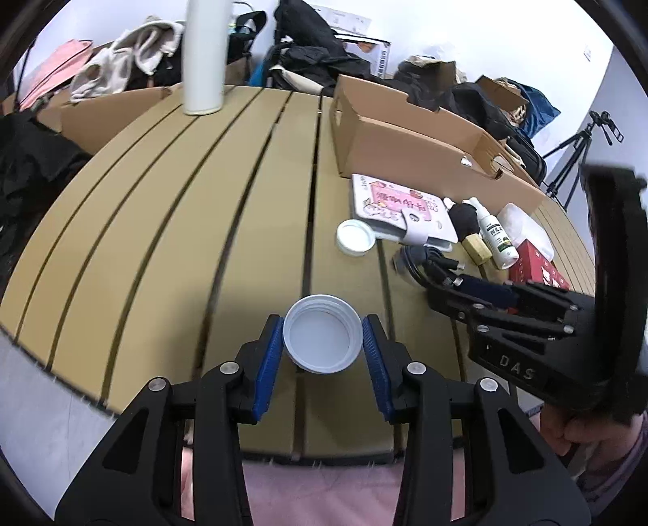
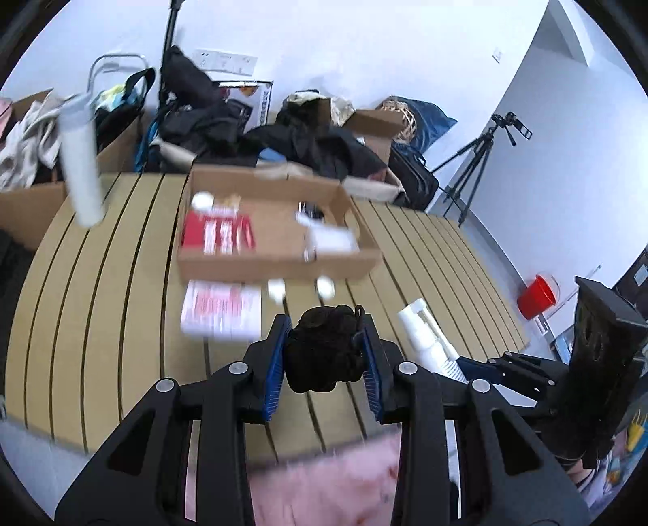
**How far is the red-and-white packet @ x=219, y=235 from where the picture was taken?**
35.4 cm

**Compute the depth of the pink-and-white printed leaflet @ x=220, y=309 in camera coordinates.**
29.9 cm

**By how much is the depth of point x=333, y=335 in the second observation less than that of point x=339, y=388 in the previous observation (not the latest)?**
2.5 cm

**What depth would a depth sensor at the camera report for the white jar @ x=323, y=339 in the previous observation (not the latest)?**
11.4 cm

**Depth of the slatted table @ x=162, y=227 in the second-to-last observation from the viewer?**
16.7 cm

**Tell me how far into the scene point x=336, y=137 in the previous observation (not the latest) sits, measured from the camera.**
28.4 cm

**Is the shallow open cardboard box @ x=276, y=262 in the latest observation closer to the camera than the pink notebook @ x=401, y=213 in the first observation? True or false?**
false

